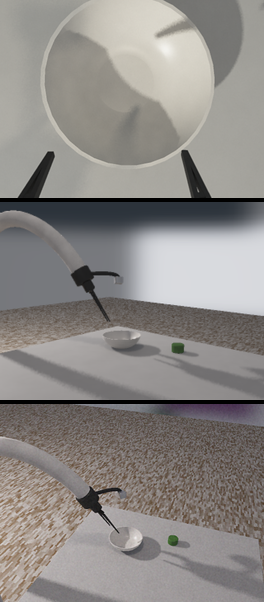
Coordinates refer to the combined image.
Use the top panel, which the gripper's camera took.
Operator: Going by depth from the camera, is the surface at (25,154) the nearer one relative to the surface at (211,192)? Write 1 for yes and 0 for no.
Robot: 1
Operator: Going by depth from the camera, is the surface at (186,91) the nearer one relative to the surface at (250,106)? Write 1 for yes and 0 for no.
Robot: 1
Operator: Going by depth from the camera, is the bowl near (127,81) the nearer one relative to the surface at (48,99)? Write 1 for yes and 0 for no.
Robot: 0
